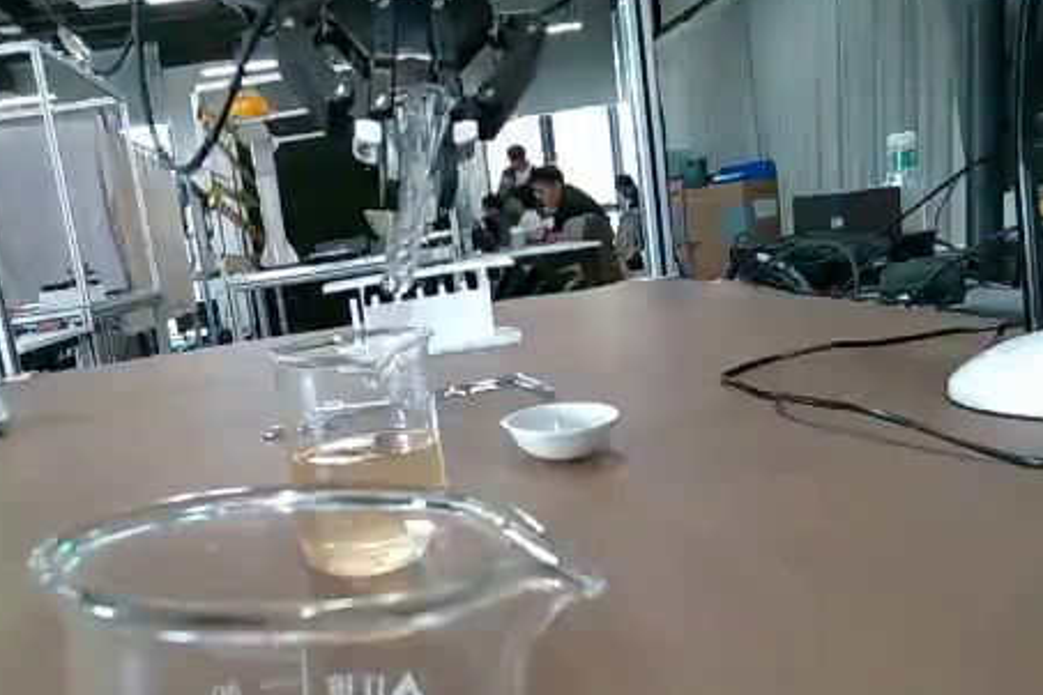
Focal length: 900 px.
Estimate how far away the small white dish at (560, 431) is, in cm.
50.3
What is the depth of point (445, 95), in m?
0.472
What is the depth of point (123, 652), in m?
0.112
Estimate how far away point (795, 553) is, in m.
0.351
